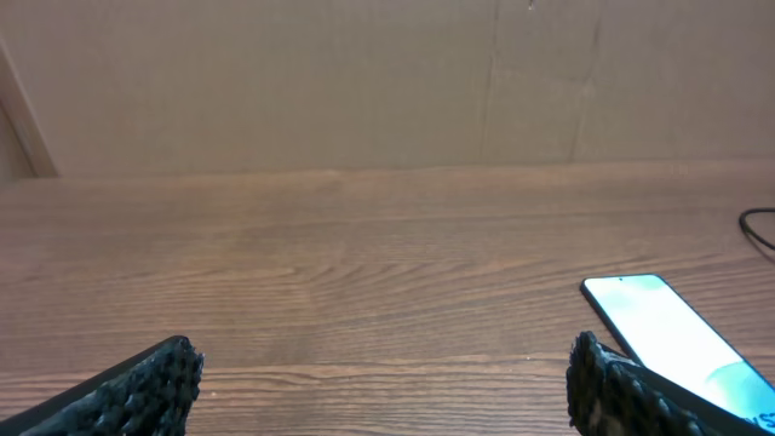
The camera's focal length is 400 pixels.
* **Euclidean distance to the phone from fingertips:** 30.6 centimeters
